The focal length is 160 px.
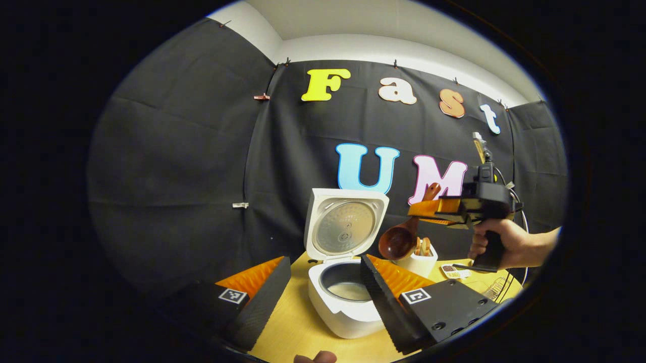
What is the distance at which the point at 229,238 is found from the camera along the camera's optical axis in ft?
2.38

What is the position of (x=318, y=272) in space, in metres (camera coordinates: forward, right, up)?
(0.389, -0.014, -0.282)

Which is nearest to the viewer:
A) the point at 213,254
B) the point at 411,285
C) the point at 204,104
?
the point at 411,285

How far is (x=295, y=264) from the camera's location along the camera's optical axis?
624 mm

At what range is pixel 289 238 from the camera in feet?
2.79

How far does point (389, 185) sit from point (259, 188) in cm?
69.9

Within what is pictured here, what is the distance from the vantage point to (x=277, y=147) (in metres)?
0.86

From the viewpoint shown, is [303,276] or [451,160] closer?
[303,276]

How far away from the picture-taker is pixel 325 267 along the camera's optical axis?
1.343ft

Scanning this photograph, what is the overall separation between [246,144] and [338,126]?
0.53 meters

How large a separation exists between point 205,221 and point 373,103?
3.663ft

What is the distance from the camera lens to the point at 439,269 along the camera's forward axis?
51.8 centimetres

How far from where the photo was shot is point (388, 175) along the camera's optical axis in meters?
0.77

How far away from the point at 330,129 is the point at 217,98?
2.072ft

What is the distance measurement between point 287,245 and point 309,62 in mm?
1397

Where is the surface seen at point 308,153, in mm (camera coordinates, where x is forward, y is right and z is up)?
(844, -80, 183)

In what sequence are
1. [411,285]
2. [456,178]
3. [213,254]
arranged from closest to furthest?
[411,285] < [213,254] < [456,178]

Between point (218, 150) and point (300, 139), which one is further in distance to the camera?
point (300, 139)

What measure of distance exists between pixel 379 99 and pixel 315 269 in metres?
0.97

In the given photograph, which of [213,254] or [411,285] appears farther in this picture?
[213,254]

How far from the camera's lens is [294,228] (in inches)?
33.54

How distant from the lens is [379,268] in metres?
0.11

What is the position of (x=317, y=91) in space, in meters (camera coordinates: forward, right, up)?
(0.834, -0.036, 0.637)
